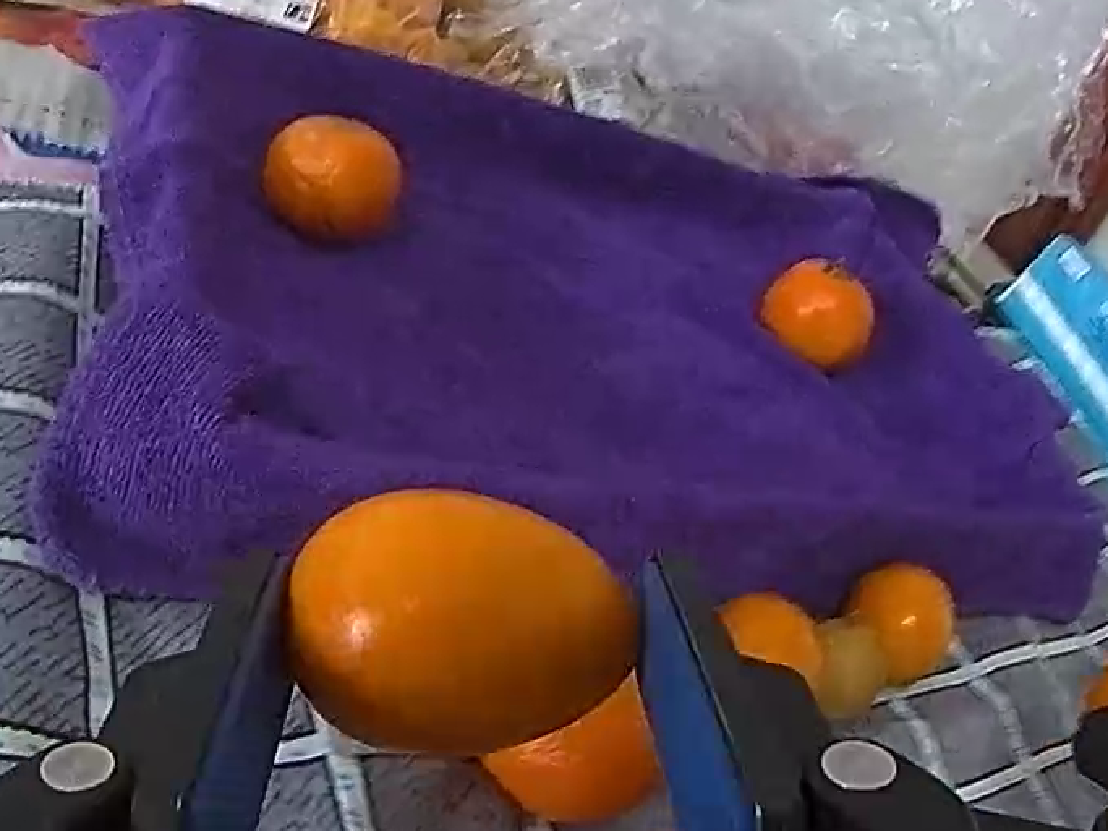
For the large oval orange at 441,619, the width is 40 millimetres.
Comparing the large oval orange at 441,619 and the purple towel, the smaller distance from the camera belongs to the large oval orange.
